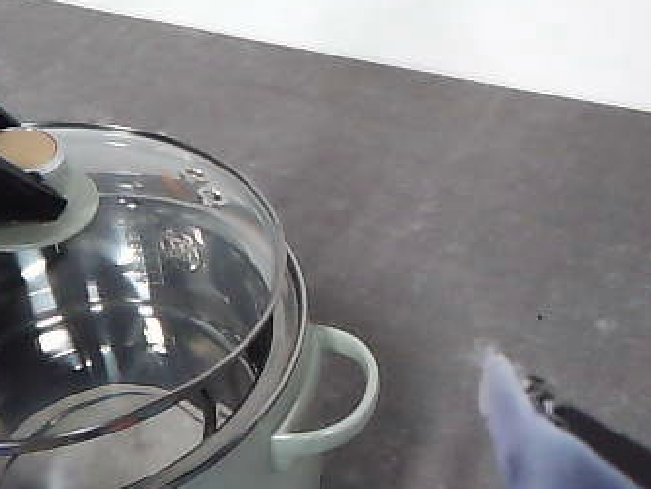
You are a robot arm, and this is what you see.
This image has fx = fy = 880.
<question>Is the spot at pixel (441, 295) or is the spot at pixel (80, 332) the farther one from the camera?</question>
<answer>The spot at pixel (441, 295).</answer>
<question>From the camera's viewpoint, is the spot at pixel (431, 55) closer in than the spot at pixel (414, 488)? Yes or no?</question>
<answer>No.</answer>
<question>What's farther from the viewpoint: the spot at pixel (398, 36) or the spot at pixel (209, 164)?</question>
<answer>The spot at pixel (398, 36).</answer>
